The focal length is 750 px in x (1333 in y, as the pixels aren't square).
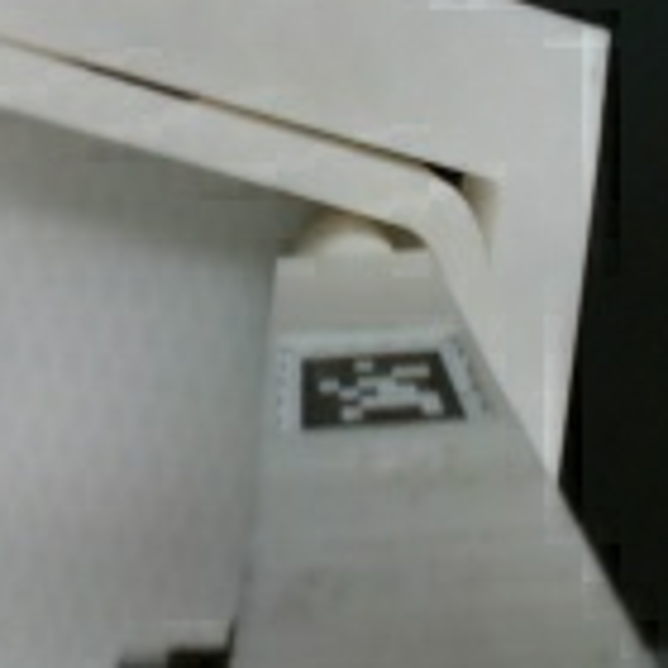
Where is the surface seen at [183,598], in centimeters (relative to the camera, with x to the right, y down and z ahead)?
(-3.6, 3.6, 18.5)

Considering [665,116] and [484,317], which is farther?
[665,116]

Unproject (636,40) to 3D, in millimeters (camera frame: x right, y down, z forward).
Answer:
(73, -40, 179)

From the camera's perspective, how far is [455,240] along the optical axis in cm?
15.4

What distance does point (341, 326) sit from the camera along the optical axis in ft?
0.395

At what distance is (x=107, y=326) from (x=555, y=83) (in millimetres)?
104

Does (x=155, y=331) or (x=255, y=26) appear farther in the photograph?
(x=155, y=331)

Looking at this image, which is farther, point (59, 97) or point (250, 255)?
point (250, 255)

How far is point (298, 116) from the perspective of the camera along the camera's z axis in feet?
0.491

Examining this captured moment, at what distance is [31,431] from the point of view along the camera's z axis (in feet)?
0.582

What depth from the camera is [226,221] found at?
175 mm

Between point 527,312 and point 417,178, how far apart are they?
0.028 meters

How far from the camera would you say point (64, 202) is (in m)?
0.171

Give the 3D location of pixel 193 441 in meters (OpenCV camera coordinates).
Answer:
(-0.033, 0.014, 0.181)

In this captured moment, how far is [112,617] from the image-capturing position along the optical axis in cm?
18.4

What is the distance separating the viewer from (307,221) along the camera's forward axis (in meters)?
0.176

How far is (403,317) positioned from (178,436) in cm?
7.7

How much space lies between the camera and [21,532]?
18.0 centimetres

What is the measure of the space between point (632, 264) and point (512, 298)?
4.8 cm

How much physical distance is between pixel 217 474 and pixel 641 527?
0.358ft

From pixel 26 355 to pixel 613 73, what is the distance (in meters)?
0.143
